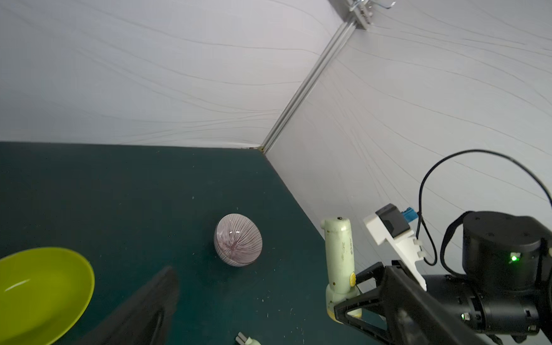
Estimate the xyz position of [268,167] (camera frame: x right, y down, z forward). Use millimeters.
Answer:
(-28, -20, 839)

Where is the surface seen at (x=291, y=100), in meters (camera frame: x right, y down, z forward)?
(0.060, -0.271, 0.829)

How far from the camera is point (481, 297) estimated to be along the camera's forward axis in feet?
0.735

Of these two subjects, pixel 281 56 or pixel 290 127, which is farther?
pixel 290 127

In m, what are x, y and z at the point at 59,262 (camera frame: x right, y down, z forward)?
(-0.293, 0.113, 0.297)

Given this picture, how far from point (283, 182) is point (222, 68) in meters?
0.499

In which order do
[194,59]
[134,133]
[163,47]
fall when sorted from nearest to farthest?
[163,47] → [194,59] → [134,133]

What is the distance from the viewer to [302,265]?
0.598 meters

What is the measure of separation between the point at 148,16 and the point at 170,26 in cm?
4.0

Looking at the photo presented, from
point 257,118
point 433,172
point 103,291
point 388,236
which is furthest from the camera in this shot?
point 257,118

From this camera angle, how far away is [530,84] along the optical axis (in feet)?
1.483

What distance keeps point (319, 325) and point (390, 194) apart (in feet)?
1.300

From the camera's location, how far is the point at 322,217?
2.651ft

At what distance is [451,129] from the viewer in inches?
21.54

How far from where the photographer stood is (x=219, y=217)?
54.4 centimetres

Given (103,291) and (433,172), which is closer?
(103,291)

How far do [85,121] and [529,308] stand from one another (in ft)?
2.317

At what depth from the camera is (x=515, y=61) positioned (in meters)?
0.463

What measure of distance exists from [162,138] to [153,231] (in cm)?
26.4

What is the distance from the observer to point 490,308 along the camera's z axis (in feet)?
0.711

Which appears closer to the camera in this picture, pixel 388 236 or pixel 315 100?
pixel 388 236

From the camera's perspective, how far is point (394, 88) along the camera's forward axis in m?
0.621

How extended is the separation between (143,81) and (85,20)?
0.132 m
